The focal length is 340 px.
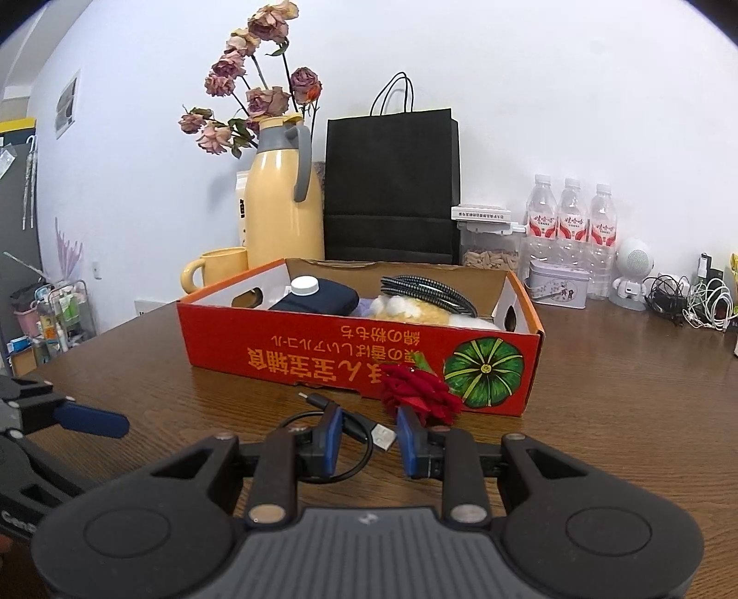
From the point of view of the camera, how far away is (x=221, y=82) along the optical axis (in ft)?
1.72

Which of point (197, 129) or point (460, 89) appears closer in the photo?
point (460, 89)

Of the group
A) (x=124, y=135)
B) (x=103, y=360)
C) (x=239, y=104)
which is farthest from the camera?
(x=124, y=135)

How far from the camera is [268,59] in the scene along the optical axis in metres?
0.65

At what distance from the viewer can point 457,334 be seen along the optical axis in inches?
9.08

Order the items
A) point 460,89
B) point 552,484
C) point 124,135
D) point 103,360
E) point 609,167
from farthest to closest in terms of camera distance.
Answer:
point 124,135 → point 460,89 → point 609,167 → point 103,360 → point 552,484

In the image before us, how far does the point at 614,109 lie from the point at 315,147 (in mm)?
670

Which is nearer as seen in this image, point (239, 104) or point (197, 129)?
point (197, 129)

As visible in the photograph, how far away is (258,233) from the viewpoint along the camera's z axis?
536 mm

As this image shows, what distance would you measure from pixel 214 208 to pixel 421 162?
635 millimetres

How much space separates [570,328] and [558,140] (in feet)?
1.30

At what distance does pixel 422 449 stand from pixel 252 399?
213 mm

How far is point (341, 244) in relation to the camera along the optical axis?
65.2cm

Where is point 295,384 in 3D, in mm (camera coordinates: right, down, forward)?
(-65, 46, 293)

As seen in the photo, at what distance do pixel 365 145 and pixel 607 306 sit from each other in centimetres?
54.1

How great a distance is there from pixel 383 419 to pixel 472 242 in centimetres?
40.7

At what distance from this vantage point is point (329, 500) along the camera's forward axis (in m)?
0.18

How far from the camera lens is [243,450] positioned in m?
0.09

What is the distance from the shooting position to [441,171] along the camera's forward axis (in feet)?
1.74

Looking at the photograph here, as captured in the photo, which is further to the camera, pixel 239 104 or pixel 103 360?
pixel 239 104

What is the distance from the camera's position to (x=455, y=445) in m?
0.09

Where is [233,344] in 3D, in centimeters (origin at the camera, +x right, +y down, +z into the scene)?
(-12.4, 1.1, 29.4)

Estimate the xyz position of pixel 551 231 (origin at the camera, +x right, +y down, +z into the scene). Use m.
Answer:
(0.335, -0.187, 0.550)
